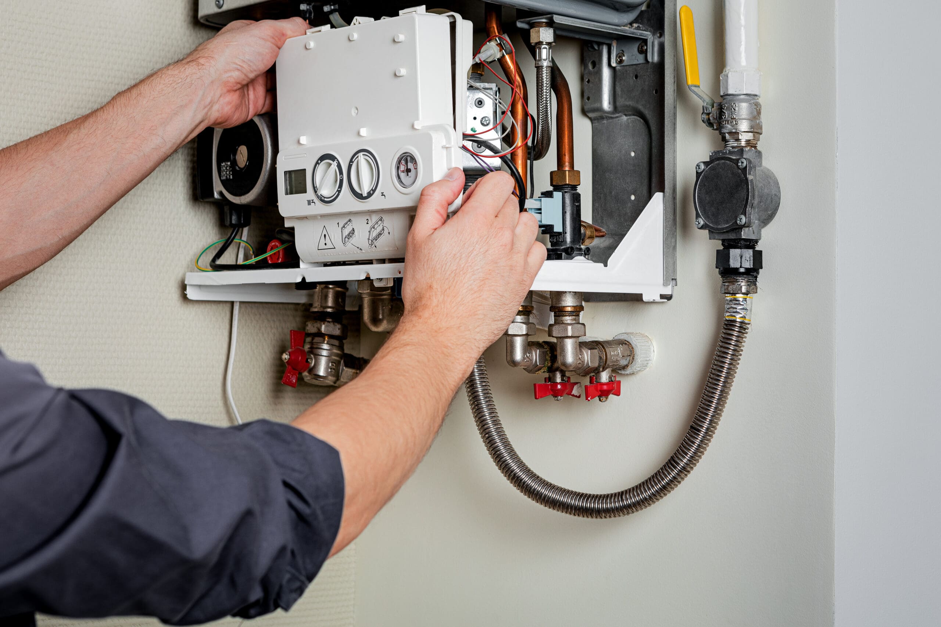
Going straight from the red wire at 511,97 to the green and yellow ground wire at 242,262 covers 0.312 m.
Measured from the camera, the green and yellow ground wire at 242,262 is 1.142 m away.
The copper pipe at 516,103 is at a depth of 1.013 m.
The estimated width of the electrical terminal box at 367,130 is 0.152 m.
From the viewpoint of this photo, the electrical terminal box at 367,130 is 0.940 m away.
